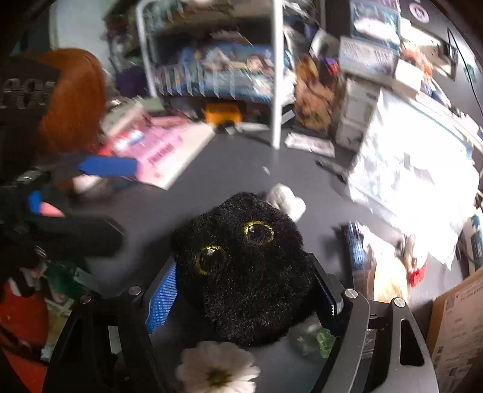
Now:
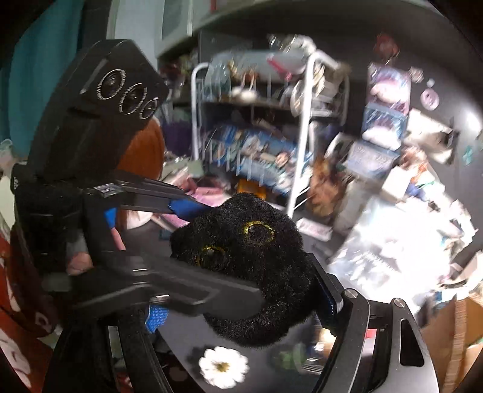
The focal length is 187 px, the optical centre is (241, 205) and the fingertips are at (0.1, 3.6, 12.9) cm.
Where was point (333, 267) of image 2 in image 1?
[351, 183]
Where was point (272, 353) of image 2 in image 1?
[292, 336]
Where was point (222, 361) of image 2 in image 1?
[213, 367]
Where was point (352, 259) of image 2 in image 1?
[374, 171]
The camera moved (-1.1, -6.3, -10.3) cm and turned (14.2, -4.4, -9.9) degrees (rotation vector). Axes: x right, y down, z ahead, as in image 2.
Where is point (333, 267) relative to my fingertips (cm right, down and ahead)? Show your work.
Match in image 1: (351, 183)
Lens distortion: large, but it has little effect on this depth
With the camera's turn undone = (351, 183) rotated by (-14.2, 4.4, 9.9) degrees = (371, 251)
Disparity in x = 371 - 333 = 38 px
Pixels from centre = 371 - 241 = 130 px
Depth = (focal length × move right - pixels from centre × move ahead) / disparity = (187 × (-1.1) - 130 × (-10.3)) / 38 = (-205.7 - (-1339)) / 38 = 1133.3 / 38 = 29.8 cm
Right of the camera ≈ 16.9 cm
Down from the camera ≈ 11.3 cm
From the fingertips = (right, down, depth) - fingertips = (16.9, 11.3, 29.8) - (0.1, 3.6, 12.9) = (16.8, 7.7, 16.9) cm
Would closing now pinch that exact spot? no
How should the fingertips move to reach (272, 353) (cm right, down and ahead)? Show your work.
Match in image 1: (292, 336)
Lens distortion: too large to triangulate
Estimated depth ≈ 19.3 cm
Right of the camera ≈ 4.2 cm
Down from the camera ≈ 20.1 cm
From the fingertips = (right, down, depth) - fingertips = (4.2, 20.1, 19.3) - (0.1, 3.6, 12.9) = (4.1, 16.5, 6.4) cm
Would closing now pinch that exact spot? no
